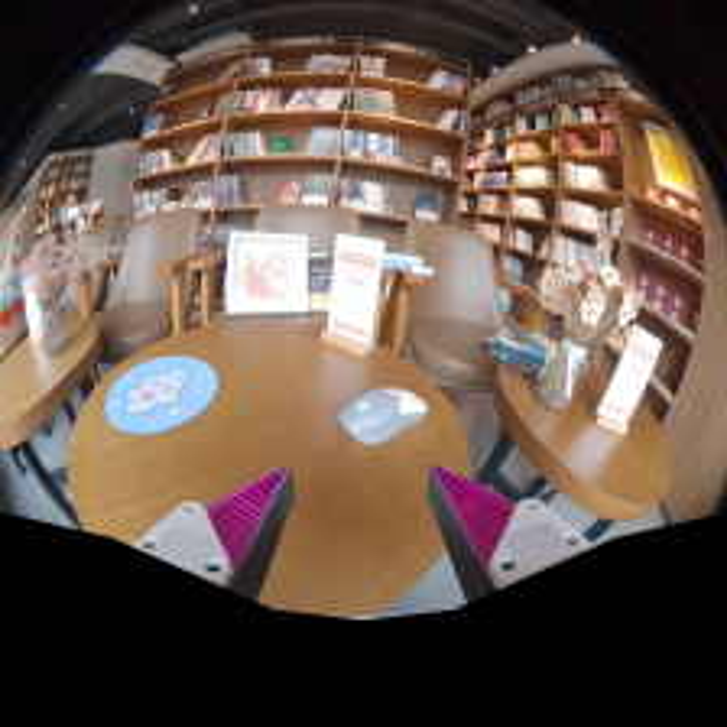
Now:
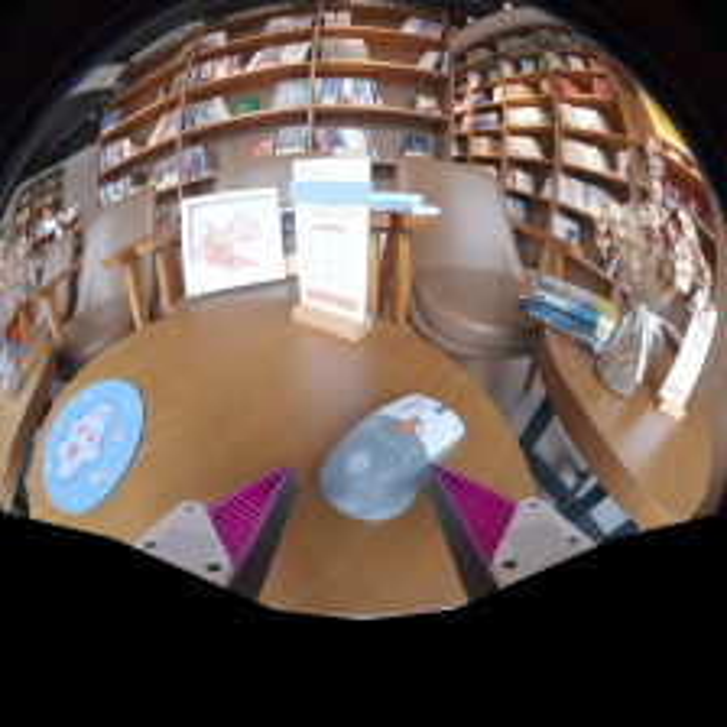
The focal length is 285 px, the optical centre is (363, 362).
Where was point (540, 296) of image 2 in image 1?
[499, 339]
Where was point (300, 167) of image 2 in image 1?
[340, 238]
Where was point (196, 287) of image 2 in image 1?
[234, 307]
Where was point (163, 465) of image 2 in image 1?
[236, 406]
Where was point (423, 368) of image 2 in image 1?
[404, 375]
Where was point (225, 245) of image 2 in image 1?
[261, 277]
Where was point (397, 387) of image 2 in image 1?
[386, 383]
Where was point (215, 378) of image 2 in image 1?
[270, 365]
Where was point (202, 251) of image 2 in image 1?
[242, 279]
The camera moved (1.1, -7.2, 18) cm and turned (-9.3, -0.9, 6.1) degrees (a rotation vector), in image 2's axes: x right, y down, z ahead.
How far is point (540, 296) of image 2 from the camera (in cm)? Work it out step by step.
In image 1: (499, 339)
Lens distortion: too large to triangulate
Estimated depth ≈ 41.8 cm
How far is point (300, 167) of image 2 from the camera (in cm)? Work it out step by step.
In image 1: (340, 238)
Lens distortion: too large to triangulate
Estimated depth ≈ 26.5 cm
